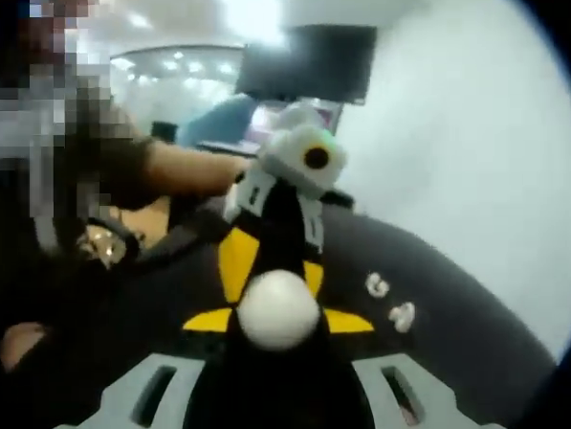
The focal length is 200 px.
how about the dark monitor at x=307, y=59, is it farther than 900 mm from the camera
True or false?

False.

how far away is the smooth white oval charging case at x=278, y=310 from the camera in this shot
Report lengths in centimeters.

The camera is 9.4 cm from the smooth white oval charging case at x=278, y=310.

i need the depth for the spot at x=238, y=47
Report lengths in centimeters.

Around 213.5 cm.

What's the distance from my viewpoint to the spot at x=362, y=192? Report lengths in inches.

Somewhere near 51.0 in.

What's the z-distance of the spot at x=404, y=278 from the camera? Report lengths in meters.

0.264 m or so.

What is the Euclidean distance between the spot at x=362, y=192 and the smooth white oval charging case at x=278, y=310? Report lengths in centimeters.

approx 132.4 cm

